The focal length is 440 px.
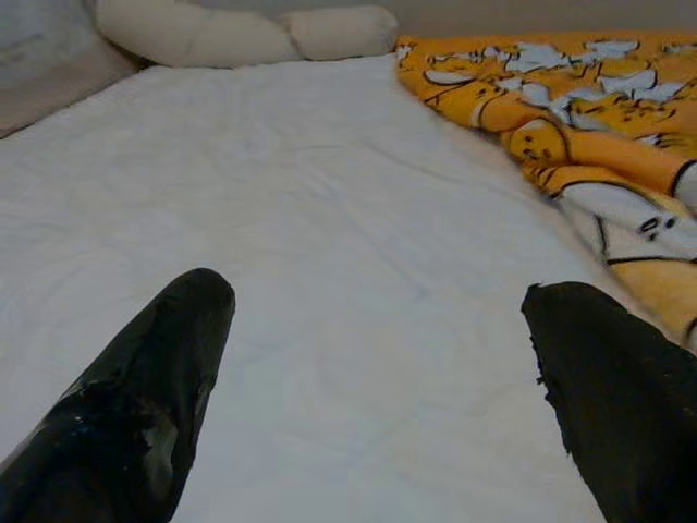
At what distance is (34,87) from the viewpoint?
924 millimetres

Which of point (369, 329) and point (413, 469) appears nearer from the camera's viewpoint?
point (413, 469)

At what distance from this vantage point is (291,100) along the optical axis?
88.2 centimetres

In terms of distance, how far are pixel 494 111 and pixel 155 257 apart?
49.3 cm

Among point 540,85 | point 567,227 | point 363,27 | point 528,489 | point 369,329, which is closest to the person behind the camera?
point 528,489

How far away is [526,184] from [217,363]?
53.4 centimetres

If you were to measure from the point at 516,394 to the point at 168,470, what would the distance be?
299 mm

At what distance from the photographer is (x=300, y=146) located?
2.309 feet

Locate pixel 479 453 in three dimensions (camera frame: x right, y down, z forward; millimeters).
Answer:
(86, 128, 288)

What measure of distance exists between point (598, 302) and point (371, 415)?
0.26m

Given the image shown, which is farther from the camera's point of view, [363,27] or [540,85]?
[363,27]

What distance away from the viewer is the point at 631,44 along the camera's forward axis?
101.1cm

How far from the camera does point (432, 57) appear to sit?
100.5 cm

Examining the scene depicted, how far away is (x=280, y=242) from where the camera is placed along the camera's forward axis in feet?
1.62

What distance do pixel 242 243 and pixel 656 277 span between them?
1.310 ft

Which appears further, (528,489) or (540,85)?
(540,85)

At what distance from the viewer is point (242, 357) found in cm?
36.8

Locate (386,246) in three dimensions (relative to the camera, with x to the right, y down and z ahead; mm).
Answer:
(40, -12, 472)

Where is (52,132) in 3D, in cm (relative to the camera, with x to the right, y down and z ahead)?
(-56.4, -24.0, 83.9)

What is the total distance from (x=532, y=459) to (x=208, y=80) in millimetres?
1046

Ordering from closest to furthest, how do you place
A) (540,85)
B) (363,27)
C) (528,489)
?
1. (528,489)
2. (540,85)
3. (363,27)

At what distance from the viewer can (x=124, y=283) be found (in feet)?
1.50

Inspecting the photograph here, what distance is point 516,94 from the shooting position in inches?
24.86
